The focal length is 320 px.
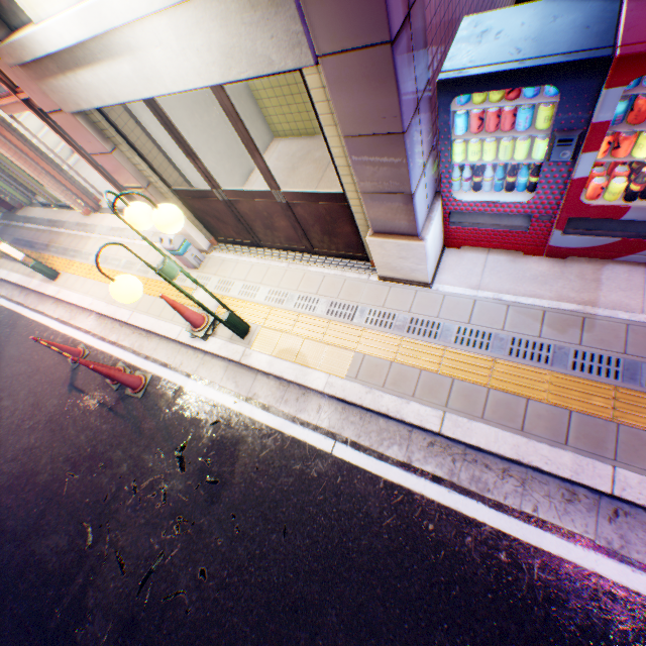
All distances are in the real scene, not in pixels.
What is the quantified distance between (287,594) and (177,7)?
16.7ft

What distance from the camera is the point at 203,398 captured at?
4.76 metres

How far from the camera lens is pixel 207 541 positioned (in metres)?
3.79

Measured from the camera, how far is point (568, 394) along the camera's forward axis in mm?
3064

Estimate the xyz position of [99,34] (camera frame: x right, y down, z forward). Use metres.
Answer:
(-1.80, -2.32, 2.60)

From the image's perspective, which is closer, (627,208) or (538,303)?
(627,208)

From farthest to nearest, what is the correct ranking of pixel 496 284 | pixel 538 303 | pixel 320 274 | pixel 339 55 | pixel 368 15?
pixel 320 274 > pixel 496 284 > pixel 538 303 > pixel 339 55 > pixel 368 15

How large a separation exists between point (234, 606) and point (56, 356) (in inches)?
230

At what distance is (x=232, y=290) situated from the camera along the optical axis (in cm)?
530

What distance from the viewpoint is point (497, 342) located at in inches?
138

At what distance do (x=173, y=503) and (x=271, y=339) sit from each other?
2437mm

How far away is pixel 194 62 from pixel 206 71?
10 cm

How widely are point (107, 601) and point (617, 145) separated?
6973 mm

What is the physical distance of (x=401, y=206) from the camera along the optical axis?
123 inches

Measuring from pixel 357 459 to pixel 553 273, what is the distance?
305cm

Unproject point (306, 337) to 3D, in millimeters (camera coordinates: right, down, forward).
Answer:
(-226, 198, 4375)

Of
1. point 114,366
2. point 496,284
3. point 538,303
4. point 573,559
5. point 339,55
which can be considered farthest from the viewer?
point 114,366

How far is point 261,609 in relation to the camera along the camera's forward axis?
130 inches

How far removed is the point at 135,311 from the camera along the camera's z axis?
5.92m

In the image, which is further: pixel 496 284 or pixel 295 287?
pixel 295 287

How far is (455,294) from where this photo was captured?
393 cm

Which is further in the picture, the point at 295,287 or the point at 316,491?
the point at 295,287

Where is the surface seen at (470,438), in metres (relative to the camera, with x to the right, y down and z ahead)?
(1.45, 1.14, 3.17)
